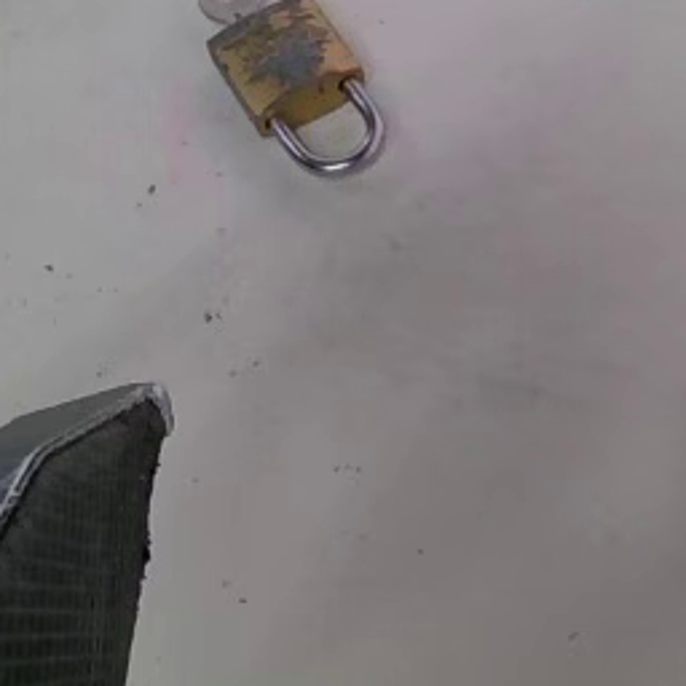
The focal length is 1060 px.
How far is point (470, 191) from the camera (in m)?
0.19
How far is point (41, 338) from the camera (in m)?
0.18
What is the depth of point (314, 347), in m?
0.18
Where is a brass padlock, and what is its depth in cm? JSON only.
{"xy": [290, 73], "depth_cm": 20.0}
